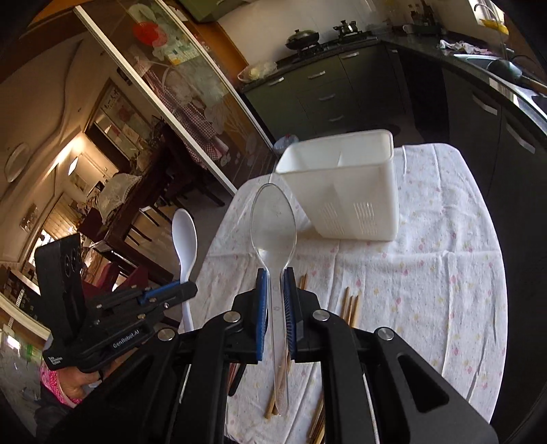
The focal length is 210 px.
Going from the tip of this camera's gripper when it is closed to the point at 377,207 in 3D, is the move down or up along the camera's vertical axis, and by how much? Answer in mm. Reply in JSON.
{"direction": "up", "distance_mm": 59}

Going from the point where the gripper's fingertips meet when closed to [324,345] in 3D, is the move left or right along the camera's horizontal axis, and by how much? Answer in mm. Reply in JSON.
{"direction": "right", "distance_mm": 18}

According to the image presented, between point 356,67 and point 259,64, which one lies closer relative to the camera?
point 356,67

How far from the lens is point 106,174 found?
11.636ft

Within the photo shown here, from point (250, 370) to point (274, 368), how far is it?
0.05 metres

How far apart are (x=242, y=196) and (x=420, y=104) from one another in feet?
4.24

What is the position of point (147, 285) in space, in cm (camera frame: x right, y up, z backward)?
(-90.3, -43.1, -130.1)

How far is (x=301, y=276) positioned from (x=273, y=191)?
0.22 meters

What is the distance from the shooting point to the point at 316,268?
33.1 cm

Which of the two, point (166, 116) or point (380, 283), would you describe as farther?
point (166, 116)

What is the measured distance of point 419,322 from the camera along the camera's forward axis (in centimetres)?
19.8

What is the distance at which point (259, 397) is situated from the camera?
9.39 inches

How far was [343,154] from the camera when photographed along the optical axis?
25.6 cm

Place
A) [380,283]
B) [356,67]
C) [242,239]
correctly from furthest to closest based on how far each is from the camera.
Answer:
[356,67], [242,239], [380,283]

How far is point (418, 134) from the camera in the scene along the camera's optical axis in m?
1.28

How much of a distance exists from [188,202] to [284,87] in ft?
6.08

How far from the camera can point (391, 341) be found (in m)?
0.06

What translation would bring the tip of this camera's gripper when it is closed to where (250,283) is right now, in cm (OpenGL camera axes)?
(-4.2, -7.2, -25.6)

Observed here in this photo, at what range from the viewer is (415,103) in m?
1.03

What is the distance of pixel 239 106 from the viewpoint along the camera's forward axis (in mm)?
1581

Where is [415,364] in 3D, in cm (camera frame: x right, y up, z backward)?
(4.9, -4.7, -4.7)

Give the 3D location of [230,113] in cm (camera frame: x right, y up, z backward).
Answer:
(-31.7, 87.2, -145.8)

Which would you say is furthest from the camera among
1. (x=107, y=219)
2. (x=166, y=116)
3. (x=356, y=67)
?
(x=107, y=219)

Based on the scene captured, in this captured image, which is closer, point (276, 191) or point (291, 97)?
point (276, 191)

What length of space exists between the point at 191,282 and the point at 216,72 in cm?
178.1

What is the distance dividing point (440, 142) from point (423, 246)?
1.08m

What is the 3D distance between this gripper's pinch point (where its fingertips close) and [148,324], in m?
0.11
